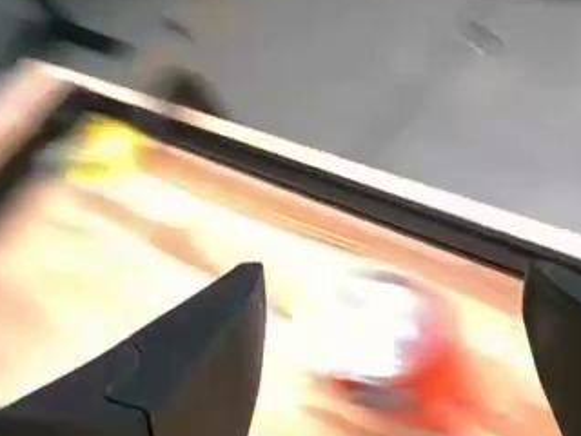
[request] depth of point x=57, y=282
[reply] Point x=57, y=282 sits about 0.54 metres away.
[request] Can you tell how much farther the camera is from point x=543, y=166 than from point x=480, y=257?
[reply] Just about 1.03 metres.
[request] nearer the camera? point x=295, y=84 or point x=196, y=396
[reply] Point x=196, y=396 is closer to the camera.
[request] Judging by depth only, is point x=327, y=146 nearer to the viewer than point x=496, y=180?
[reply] no
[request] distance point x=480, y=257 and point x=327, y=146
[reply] 1.37 metres
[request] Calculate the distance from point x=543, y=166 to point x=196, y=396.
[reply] roughly 1.50 metres
